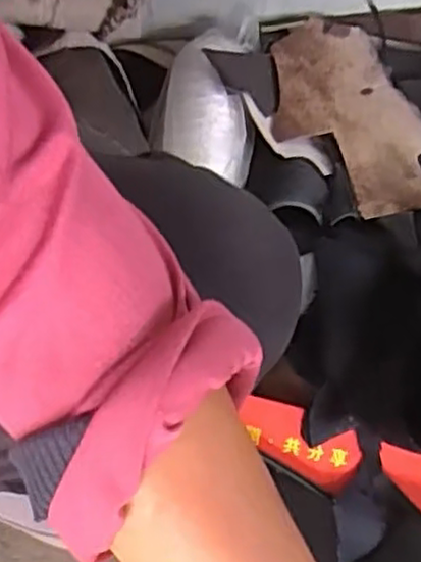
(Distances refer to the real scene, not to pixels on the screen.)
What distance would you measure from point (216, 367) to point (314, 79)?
0.423 metres

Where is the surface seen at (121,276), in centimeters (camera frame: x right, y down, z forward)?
(-2.9, -0.1, 23.4)

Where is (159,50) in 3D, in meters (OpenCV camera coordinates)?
(-0.046, -0.206, 0.662)

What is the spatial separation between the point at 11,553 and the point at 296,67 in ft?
1.561

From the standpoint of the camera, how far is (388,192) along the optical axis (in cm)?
56.0

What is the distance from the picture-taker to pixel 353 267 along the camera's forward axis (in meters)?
0.553

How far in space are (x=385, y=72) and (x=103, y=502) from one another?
0.459 m

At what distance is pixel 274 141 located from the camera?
1.906ft

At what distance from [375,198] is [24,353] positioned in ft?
1.270

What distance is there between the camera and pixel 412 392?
19.15 inches

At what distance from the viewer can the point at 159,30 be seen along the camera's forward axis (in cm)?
66.1

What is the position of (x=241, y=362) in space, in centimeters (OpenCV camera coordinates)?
(1.0, 2.7, 23.8)

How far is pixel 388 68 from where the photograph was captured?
0.581 meters

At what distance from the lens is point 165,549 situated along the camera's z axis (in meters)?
0.226

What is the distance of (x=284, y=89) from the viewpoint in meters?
0.605

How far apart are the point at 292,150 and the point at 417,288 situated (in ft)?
0.498

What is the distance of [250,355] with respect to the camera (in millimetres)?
241
